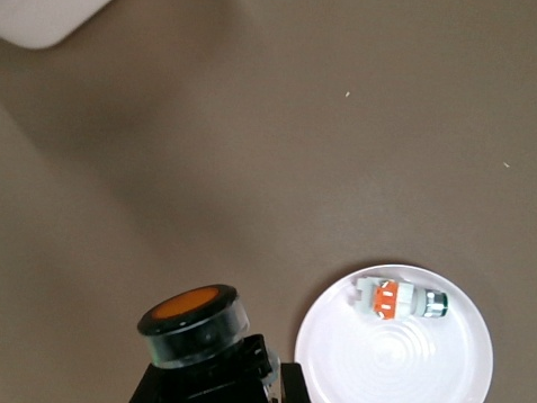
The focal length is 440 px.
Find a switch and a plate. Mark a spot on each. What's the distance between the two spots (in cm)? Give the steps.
Switch: pixel (195, 321), depth ≈ 13.0 cm
Plate: pixel (397, 376), depth ≈ 42.4 cm
Difference across the image ≈ 19.8 cm
Depth difference = 42.4 - 13.0 = 29.4 cm
Straight-line distance = sqrt(difference across the image^2 + depth difference^2) = sqrt(19.8^2 + 29.4^2) = 35.4 cm
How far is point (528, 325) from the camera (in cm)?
41.9
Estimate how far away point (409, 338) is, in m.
0.42
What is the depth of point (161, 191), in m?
0.44
